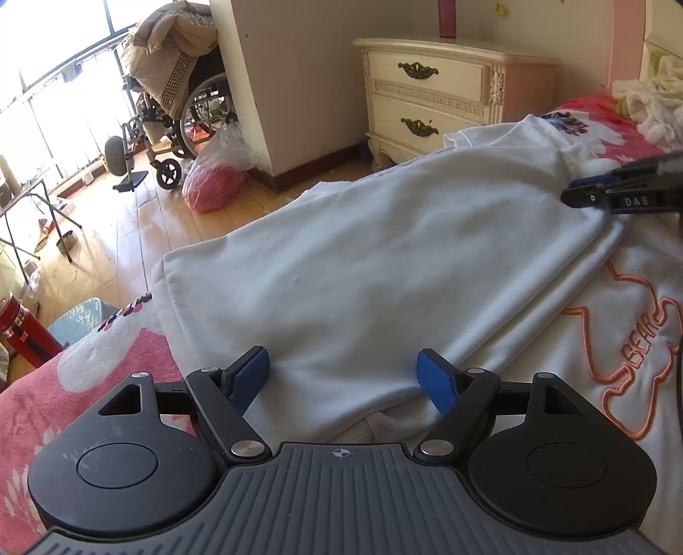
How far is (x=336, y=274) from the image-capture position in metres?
0.193

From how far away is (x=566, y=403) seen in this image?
0.070m

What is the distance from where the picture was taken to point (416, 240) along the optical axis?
0.207 m

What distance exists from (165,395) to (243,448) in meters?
0.038

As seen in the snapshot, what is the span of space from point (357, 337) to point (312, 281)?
0.158ft

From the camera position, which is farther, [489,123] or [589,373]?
[489,123]

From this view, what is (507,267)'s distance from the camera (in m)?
0.185

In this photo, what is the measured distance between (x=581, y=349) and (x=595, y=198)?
0.485ft

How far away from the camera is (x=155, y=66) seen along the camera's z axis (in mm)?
899

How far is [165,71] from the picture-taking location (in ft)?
3.075

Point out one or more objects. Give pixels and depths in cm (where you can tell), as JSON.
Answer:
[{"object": "beige blanket", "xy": [171, 107], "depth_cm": 105.8}, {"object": "pink flowered blanket", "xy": [51, 406]}]

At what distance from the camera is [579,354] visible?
14.1 cm

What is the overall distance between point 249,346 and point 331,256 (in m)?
0.079

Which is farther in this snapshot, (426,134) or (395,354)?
(426,134)

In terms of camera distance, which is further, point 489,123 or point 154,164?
point 154,164

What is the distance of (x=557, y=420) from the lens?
0.061 m

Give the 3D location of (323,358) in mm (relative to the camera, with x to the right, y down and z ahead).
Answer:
(-9, 38, 152)

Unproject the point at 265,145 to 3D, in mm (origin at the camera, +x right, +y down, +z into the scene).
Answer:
(-299, -523, 1130)
